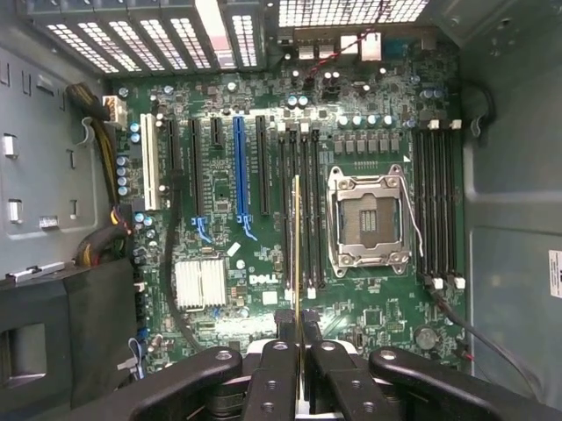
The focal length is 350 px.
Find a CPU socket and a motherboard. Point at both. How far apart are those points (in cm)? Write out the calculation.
CPU socket: at (367, 212), depth ≈ 32.2 cm
Motherboard: at (336, 127), depth ≈ 32.2 cm
Difference across the image ≈ 8.4 cm
Depth difference = 32.2 − 32.2 = 0.0 cm
Total distance = √(difference across the image² + depth difference²) = √(8.4² + 0.0²) = 8.4 cm
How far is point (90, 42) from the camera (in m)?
0.25
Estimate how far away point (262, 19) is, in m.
0.23
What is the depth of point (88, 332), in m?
0.23
